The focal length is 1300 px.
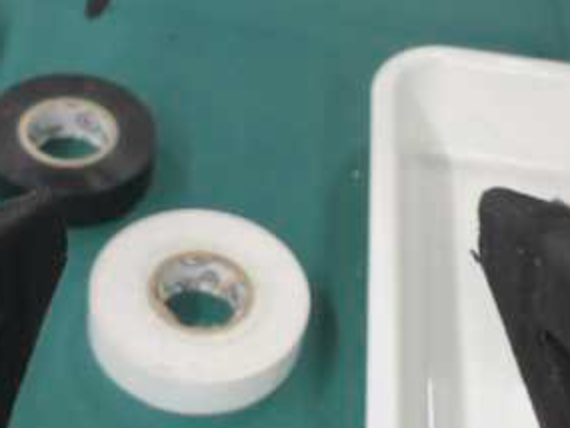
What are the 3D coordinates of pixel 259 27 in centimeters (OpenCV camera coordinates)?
(-1.2, -8.4, 57.8)

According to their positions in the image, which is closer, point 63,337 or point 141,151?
point 63,337

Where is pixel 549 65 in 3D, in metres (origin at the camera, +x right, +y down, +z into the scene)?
(0.107, -0.060, 0.523)

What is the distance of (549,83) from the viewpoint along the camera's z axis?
1.702ft

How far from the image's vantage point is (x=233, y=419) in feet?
1.425

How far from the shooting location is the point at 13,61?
539 millimetres

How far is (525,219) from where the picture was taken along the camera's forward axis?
138mm

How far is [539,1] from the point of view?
622 mm

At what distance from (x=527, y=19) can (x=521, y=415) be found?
0.231m

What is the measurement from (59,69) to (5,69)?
22 mm

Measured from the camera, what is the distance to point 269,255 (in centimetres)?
46.2

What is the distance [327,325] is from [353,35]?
16.9 cm

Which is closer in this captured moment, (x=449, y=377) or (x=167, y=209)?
(x=449, y=377)

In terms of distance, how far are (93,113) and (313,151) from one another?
92 millimetres

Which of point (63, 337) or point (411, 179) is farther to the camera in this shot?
point (411, 179)

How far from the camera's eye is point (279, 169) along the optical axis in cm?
51.9

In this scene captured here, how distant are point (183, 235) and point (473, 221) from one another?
0.121 m

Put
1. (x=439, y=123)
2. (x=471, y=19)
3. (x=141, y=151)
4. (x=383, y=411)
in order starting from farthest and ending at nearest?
1. (x=471, y=19)
2. (x=439, y=123)
3. (x=141, y=151)
4. (x=383, y=411)

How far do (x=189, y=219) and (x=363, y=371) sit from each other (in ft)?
0.271

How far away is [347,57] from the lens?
1.877 ft

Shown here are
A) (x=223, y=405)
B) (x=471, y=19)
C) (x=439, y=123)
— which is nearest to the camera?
(x=223, y=405)

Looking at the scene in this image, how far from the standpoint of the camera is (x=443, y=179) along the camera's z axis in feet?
1.720

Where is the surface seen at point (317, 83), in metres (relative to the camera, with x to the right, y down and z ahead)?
(0.014, -0.057, 0.557)
